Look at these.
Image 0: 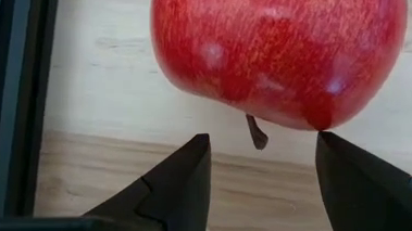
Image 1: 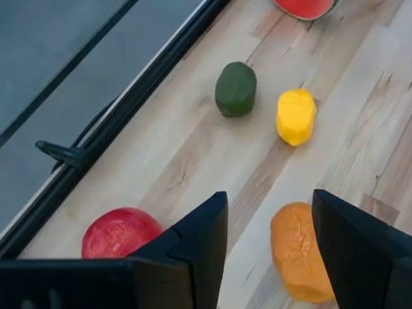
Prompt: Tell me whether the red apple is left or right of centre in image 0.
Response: right

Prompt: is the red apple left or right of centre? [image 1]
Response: left

